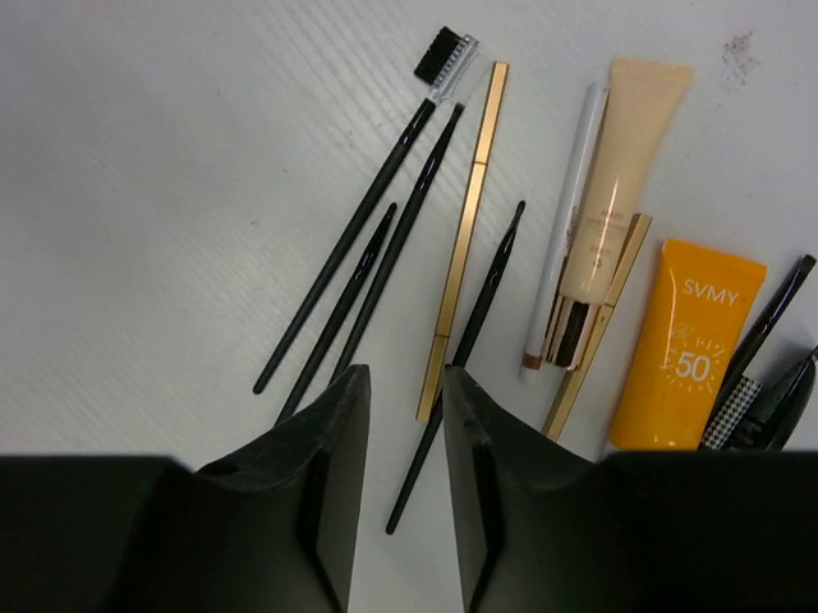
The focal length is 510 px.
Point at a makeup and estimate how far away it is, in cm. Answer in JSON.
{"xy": [501, 69], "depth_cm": 19.7}
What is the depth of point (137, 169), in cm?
21.1
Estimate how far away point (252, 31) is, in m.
0.201
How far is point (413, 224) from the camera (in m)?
0.210
